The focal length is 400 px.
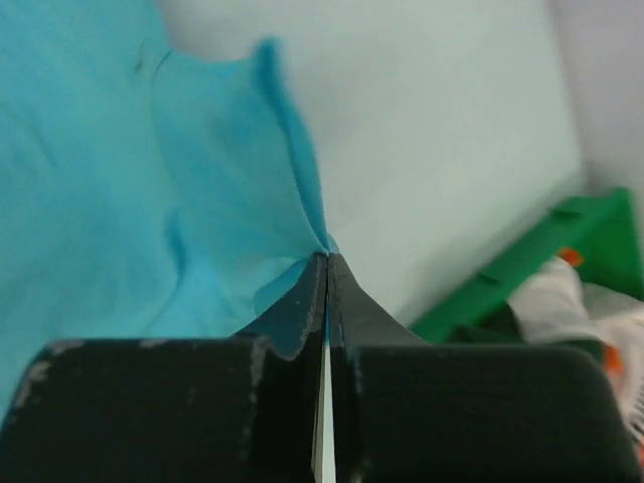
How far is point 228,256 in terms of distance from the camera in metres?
0.278

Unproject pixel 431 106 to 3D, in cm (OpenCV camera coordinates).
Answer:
(9.8, -13.0, 36.8)

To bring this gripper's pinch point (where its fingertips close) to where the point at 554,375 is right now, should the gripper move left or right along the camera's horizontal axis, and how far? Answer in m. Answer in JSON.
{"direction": "right", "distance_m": 0.020}

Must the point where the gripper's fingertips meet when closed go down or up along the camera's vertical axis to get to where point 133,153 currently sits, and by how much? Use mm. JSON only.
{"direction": "up", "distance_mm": 68}

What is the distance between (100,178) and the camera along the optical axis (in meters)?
0.212

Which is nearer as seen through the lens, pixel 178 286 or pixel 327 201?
pixel 178 286

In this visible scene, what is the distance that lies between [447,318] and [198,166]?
279 mm

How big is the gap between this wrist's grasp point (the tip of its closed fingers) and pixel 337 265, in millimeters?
19

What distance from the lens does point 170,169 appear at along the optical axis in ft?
0.755

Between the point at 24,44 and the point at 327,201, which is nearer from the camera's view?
the point at 24,44

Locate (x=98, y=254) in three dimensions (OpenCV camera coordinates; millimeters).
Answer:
(-129, 5, 220)

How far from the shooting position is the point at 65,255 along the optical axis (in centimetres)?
21.3

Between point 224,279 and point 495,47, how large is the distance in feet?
1.128

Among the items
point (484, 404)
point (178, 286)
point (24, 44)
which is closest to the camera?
point (484, 404)

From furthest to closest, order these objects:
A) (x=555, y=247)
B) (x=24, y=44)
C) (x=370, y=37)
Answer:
(x=555, y=247) → (x=370, y=37) → (x=24, y=44)

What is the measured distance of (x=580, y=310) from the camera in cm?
36.9

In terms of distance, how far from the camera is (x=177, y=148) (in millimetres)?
228

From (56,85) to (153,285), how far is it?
11.8 centimetres

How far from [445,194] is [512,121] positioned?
115 millimetres

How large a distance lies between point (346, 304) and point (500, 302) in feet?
1.082

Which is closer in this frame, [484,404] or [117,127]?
[484,404]

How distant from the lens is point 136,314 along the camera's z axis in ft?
0.790

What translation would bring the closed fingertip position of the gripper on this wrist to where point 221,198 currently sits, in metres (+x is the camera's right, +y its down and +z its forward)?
(-0.068, -0.047, 0.110)

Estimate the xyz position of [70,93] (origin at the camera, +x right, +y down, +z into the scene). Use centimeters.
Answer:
(-13.1, -7.8, 19.9)

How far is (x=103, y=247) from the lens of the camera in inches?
8.66

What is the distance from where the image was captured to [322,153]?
1.077 ft

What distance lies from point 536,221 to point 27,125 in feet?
1.548
